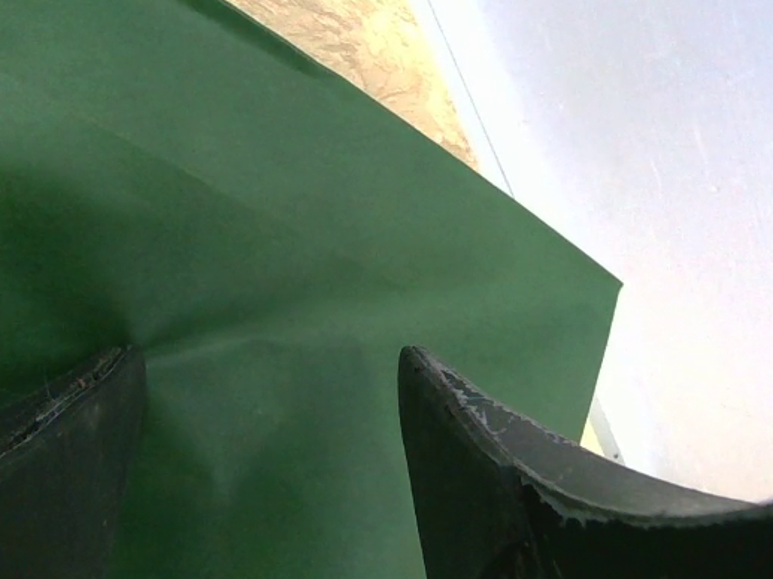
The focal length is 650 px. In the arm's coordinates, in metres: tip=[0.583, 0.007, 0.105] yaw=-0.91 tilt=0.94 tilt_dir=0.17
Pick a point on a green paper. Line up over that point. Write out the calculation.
Green paper: at (67, 175)
Where the gripper would land: (226, 342)
Offset right in the image ≈ -0.039 m
Offset up in the image ≈ 0.041 m
Image right, in the arm's axes = (cos(yaw), sin(yaw)) = (cos(-0.91), sin(-0.91)) = (0.614, -0.790)
Image up, in the arm's axes = (-sin(yaw), cos(yaw)) = (0.790, 0.614)
Move = offset right * image right + offset up * image up = -0.039 * (0.614, -0.790) + 0.041 * (0.790, 0.614) = (0.008, 0.056) m
Goal = tip + move = (0.583, 0.007) + (0.008, 0.056) = (0.591, 0.063) m
Distance to move = sqrt(0.008^2 + 0.056^2) = 0.057 m
Lined up before moving (within 0.02 m)? 0.057 >= 0.02, so no
